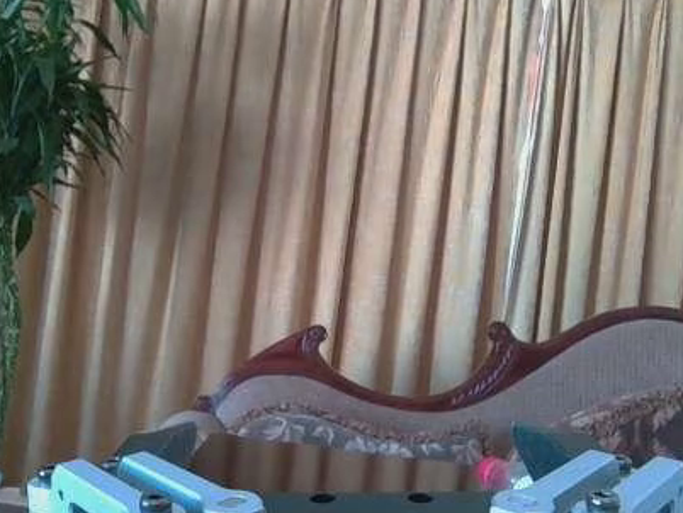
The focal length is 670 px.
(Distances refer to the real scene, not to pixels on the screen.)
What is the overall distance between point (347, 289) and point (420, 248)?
0.322m

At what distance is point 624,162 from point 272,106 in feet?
4.602

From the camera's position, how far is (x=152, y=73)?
8.617 ft

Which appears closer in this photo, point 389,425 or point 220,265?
point 389,425

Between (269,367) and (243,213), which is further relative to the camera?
(243,213)

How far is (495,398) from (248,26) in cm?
168.7

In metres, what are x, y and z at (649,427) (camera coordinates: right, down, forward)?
(0.820, 0.455, 1.780)

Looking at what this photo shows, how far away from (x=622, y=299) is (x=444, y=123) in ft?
3.198

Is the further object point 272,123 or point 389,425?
point 272,123

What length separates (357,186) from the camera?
263.2 cm

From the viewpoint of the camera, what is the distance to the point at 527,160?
8.593ft

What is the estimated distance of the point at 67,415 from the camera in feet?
8.408

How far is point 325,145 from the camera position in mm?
2635

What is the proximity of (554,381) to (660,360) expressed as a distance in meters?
0.314

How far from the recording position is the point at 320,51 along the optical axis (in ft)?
8.681

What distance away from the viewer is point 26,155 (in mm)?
1888

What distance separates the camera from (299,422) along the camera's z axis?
70.03 inches

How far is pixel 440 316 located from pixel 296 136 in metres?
0.899

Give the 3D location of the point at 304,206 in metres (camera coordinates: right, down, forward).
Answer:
(-0.144, -0.194, 2.616)

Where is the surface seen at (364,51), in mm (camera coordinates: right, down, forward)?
(88, -797, 2641)

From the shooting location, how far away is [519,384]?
2.052m
